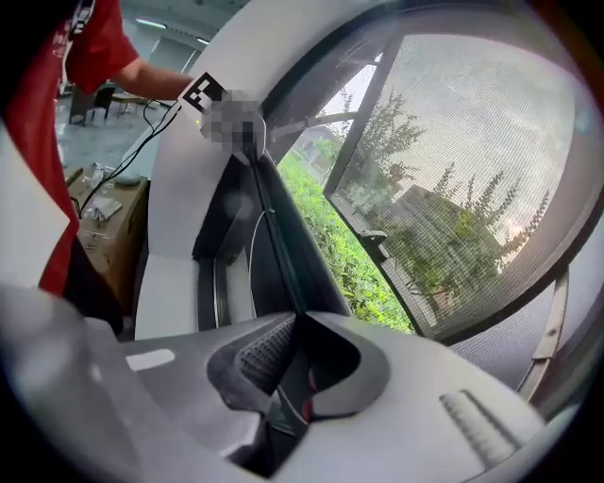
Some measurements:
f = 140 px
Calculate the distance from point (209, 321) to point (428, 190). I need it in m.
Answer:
0.949 meters.
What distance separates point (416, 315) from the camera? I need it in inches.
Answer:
11.3 inches.
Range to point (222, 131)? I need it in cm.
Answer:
20.7 centimeters.
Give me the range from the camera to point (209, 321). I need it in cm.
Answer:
55.9 centimeters.
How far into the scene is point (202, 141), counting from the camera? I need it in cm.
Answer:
34.6 centimeters.
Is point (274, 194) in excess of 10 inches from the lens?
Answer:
Nope.
